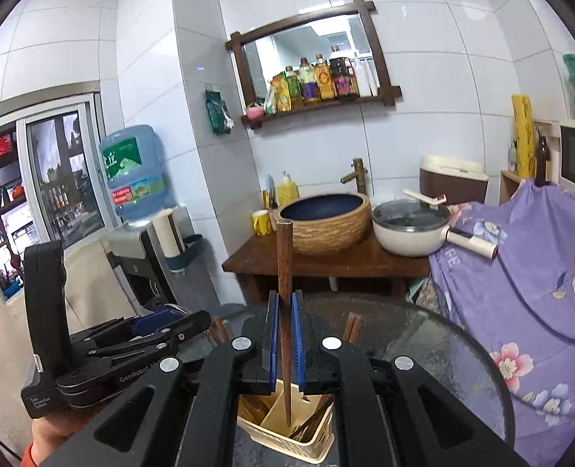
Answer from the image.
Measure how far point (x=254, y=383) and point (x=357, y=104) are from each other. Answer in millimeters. 1115
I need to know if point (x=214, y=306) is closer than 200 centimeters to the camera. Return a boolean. True
